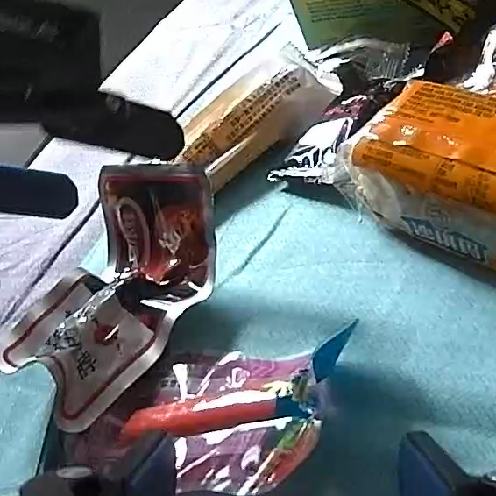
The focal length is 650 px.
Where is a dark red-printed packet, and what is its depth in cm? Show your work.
Pixel: (98, 332)
Endpoints: (54, 405), (194, 166)
Size in the image = √((194 − 54)² + (405 − 166)²) = 277 px
True size ≈ 8.7 cm
Distance = focal length × true size ÷ size in the image = 650 × 8.7 ÷ 277 = 20.4 cm
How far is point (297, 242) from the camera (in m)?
0.24
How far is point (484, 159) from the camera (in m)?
0.18
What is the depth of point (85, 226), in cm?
29.2
